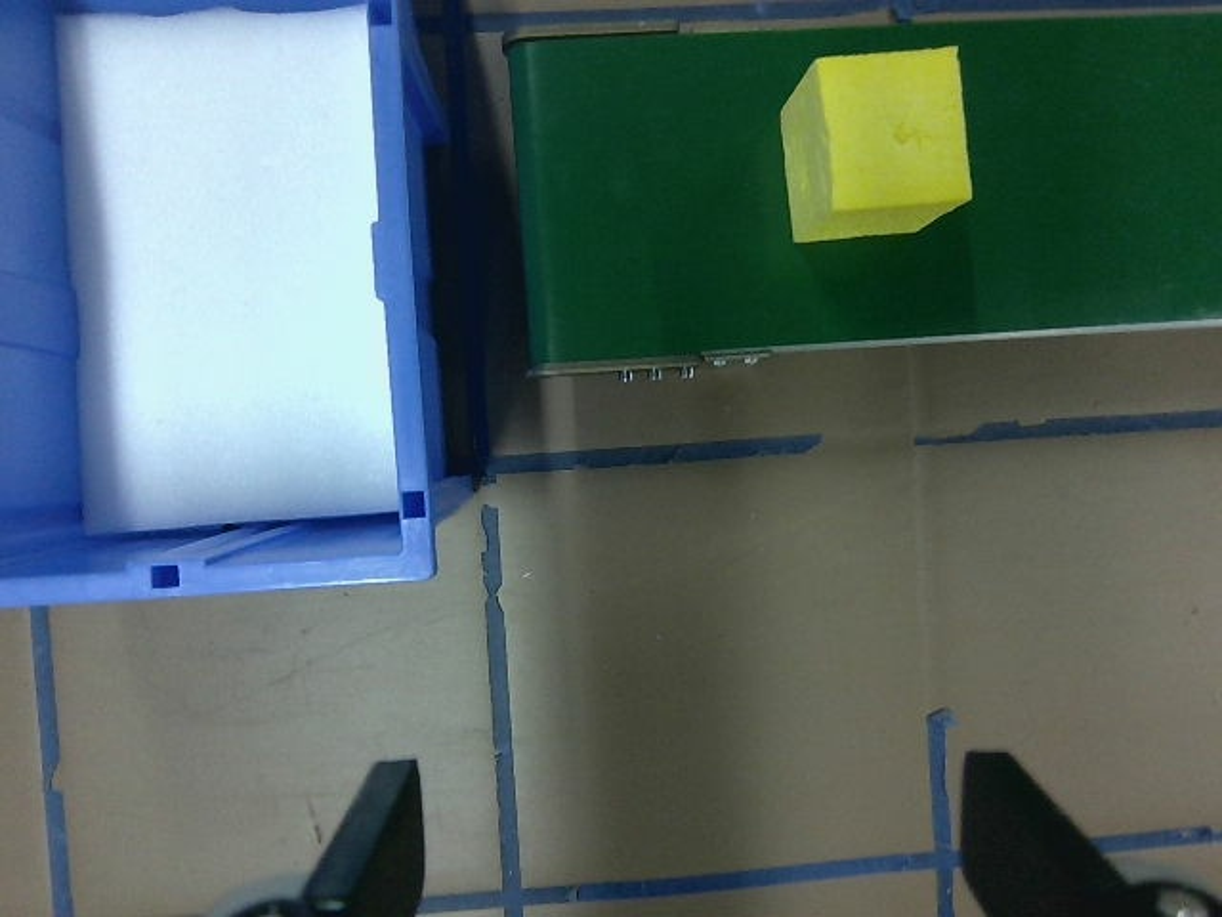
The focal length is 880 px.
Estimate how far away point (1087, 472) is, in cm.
47.7
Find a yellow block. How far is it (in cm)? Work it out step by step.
Position in the image: (871, 123)
Edges: (867, 53), (883, 234)
Size in pixels = sqrt((883 - 867)**2 + (234 - 53)**2) = 182 px
Physical size ~ 7.1 cm
Distance from the camera = focal length * physical size / size in pixels = 880 * 7.1 / 182 = 34.3 cm
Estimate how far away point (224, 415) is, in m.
0.441
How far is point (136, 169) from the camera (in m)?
0.434
